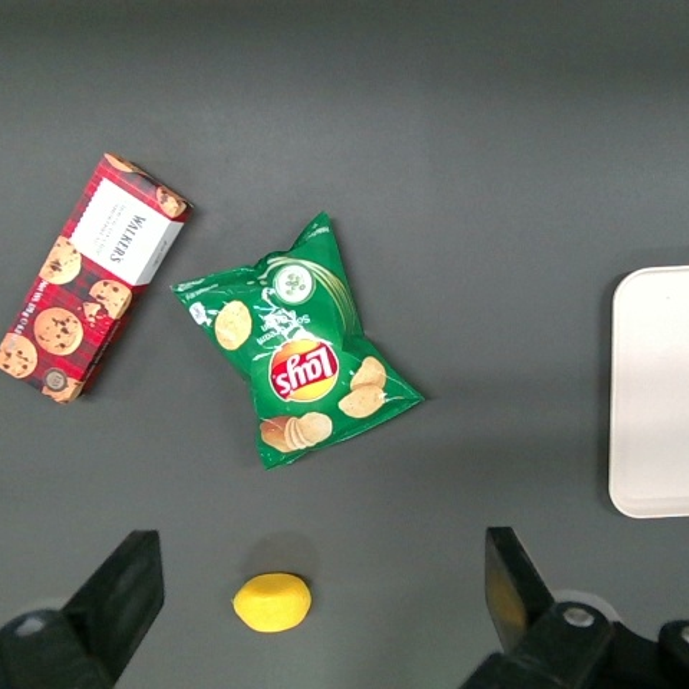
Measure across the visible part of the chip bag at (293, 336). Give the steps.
True size ~ 18.3 cm
Endpoints: (256, 264), (347, 439)
Size in pixels = sqrt((347 - 256)**2 + (439 - 264)**2) = 197 px
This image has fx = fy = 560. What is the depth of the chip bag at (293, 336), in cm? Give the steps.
Depth = focal length * true size / size in pixels = 560 * 18.3 / 197 = 52.0 cm
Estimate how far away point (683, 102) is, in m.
0.508
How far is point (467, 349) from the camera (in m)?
0.549
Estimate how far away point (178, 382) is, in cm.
55.8
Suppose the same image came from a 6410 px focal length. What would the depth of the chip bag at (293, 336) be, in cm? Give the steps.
Depth = focal length * true size / size in pixels = 6410 * 18.3 / 197 = 595.4 cm
